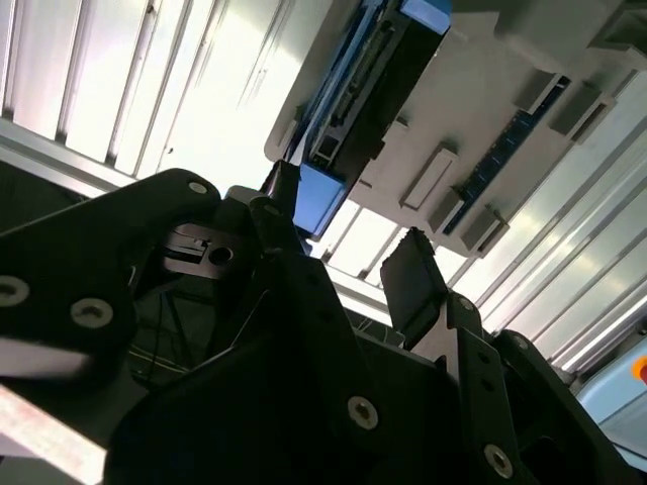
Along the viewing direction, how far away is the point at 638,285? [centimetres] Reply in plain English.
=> Along the camera's viewing axis, the point at 638,285 is 38.3 cm out.
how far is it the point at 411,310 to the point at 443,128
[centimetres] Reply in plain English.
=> Measured in 3D, the distance from the point at 411,310 to the point at 443,128 is 21.3 cm.
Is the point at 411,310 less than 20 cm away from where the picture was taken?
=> Yes
